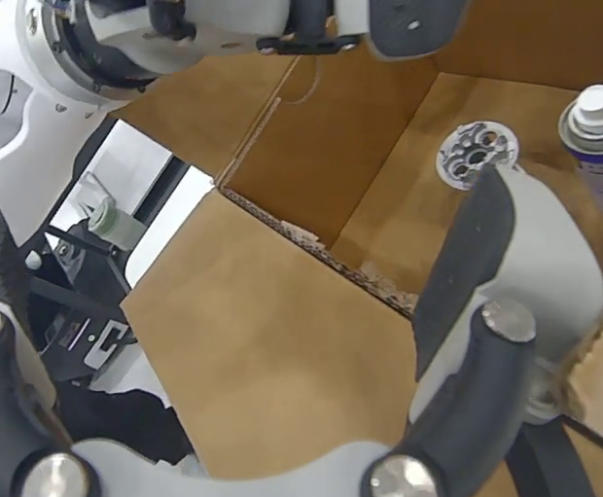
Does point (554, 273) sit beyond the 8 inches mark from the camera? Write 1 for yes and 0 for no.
0
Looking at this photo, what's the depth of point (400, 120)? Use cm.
47.0 centimeters.
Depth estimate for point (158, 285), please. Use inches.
14.0 inches.
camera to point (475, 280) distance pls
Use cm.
8.9 centimeters.
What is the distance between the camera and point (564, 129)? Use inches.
10.7 inches.
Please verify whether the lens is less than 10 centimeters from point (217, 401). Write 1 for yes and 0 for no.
0
